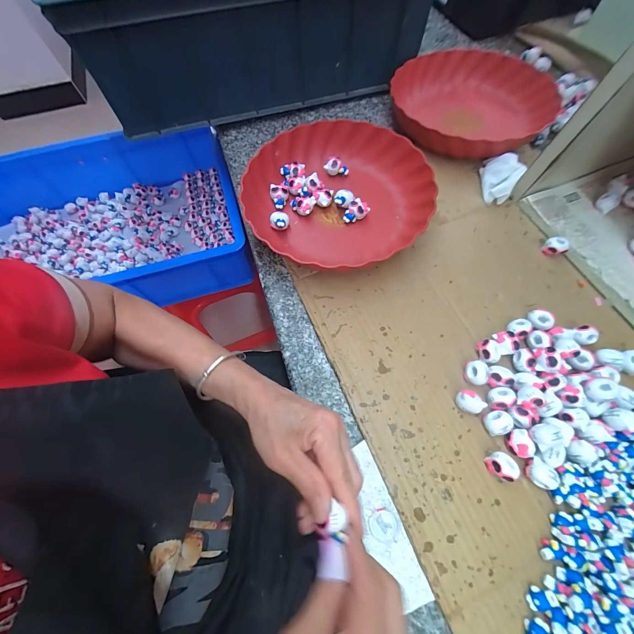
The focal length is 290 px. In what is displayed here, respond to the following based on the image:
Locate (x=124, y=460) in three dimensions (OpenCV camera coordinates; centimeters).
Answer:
(-12.5, 9.3, 19.1)

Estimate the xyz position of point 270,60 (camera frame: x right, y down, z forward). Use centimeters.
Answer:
(-6.8, -37.4, 42.9)

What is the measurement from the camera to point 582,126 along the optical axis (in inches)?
12.30

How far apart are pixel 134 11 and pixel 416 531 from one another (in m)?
0.643

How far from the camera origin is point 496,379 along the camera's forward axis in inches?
12.20

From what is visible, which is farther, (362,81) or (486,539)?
(362,81)

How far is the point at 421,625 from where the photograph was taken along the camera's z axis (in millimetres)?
254

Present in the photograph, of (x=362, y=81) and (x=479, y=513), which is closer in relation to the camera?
(x=479, y=513)

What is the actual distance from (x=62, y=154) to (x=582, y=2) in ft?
3.773

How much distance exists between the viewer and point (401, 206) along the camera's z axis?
41.4 centimetres

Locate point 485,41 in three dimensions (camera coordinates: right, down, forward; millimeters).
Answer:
(317, -519, 555)

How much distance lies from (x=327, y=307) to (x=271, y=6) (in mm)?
387

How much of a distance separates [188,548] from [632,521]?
398 mm

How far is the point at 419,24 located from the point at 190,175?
1.990 ft

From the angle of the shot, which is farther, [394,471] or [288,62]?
[288,62]

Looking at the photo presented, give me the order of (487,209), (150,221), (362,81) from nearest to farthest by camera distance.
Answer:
(487,209) < (362,81) < (150,221)

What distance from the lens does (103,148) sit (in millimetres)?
707

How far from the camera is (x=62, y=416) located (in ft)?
0.564

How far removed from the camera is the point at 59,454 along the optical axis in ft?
0.528

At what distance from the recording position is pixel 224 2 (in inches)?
14.14

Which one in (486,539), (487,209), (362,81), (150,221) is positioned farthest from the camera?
(150,221)

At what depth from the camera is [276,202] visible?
41.6cm

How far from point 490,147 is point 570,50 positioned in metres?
0.316
